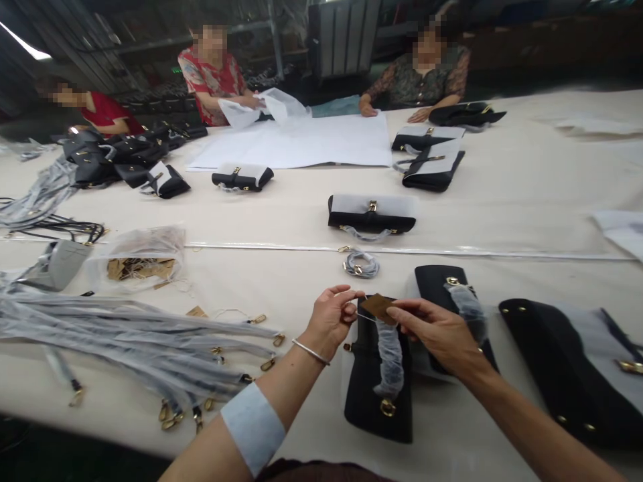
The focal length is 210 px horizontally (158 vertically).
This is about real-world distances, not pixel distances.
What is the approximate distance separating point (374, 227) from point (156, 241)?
703mm

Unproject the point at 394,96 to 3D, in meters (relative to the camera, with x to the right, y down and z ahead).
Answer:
(0.445, -1.204, 1.339)

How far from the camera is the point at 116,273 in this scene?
0.571 meters

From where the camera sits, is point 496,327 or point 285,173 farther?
point 285,173

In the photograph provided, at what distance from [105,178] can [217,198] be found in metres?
0.716

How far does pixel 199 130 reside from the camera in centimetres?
120.0

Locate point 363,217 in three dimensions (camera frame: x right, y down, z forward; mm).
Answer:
(118, -97, 649)

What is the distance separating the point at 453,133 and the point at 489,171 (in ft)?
0.923

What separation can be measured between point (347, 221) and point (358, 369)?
461 millimetres

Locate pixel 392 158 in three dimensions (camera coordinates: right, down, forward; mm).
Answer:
(297, -482, 949)

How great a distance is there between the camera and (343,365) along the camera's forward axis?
44.7cm

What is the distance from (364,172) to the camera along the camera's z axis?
902 mm

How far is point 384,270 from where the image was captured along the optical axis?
24.30 inches

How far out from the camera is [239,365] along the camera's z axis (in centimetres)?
44.0

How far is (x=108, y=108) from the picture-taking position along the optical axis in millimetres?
1170

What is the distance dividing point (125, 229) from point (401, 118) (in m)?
1.625

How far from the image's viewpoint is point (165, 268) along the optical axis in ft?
1.977

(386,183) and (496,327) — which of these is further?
(386,183)

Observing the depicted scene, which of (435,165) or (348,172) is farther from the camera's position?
(348,172)

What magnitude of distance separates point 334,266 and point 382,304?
0.272m

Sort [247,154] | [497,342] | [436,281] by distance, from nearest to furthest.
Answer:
[436,281], [497,342], [247,154]

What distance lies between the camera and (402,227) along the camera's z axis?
0.658 m

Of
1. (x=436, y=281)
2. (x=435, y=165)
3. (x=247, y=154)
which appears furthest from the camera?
(x=247, y=154)
